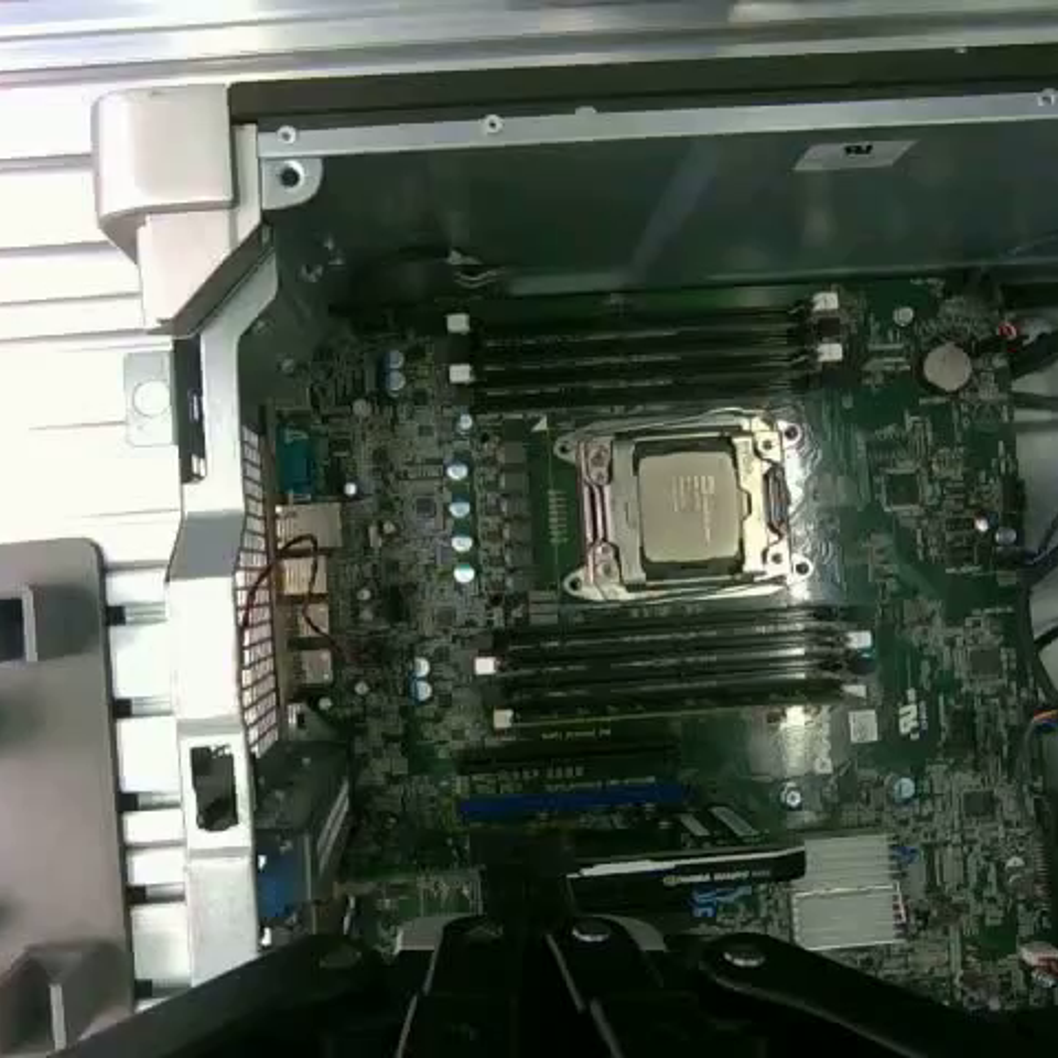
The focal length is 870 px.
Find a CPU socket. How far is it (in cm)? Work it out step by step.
Location: (682, 494)
Endpoints: (583, 511), (788, 500)
Apparent size = sqrt((788 - 583)^2 + (511 - 500)^2) = 205 px
Real size ≈ 8.4 cm
Distance = focal length * real size / apparent size = 870 * 8.4 / 205 = 35.6 cm
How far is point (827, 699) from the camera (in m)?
0.355
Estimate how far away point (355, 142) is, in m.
0.211
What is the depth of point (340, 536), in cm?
32.7
